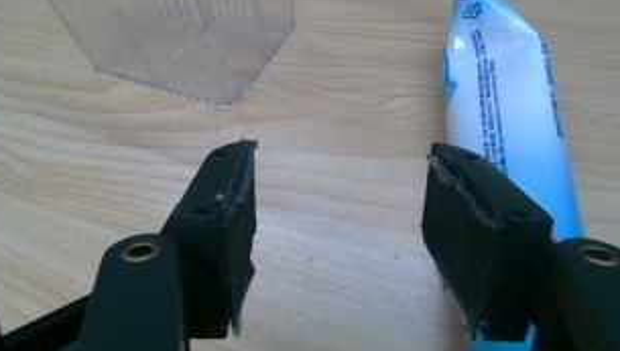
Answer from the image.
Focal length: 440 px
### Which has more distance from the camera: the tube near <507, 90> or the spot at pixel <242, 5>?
the spot at pixel <242, 5>

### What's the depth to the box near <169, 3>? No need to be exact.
7 in

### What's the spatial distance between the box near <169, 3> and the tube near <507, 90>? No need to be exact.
6 in

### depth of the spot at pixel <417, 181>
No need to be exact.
8 in

